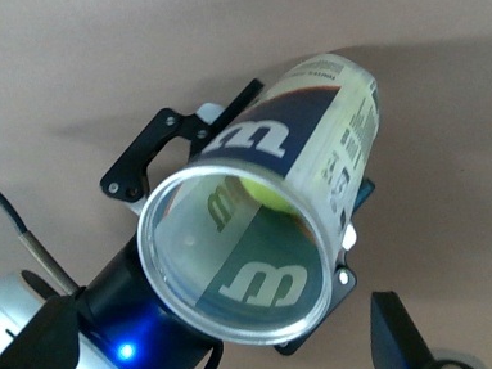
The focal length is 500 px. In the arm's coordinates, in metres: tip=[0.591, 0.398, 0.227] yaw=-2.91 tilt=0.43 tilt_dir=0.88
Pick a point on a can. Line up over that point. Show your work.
Can: pixel (242, 233)
Going straight down, the gripper lands at: (346, 94)
Offset right in the picture ~ -0.017 m
Offset up in the picture ~ -0.017 m
Picture right, in the arm's axes = (cos(yaw), sin(yaw)) = (cos(-2.91), sin(-2.91)) = (-0.973, -0.230)
Picture up, in the arm's axes = (-sin(yaw), cos(yaw)) = (0.230, -0.973)
Move = offset right * picture right + offset up * picture up = -0.017 * (-0.973, -0.230) + (-0.017) * (0.230, -0.973) = (0.013, 0.020) m
Target = tip + move = (0.591, 0.398) + (0.013, 0.020) = (0.604, 0.418) m
Distance to move = sqrt(0.013**2 + 0.020**2) = 0.024 m
Lined up before moving (within 0.02 m)? 0.024 >= 0.02, so no
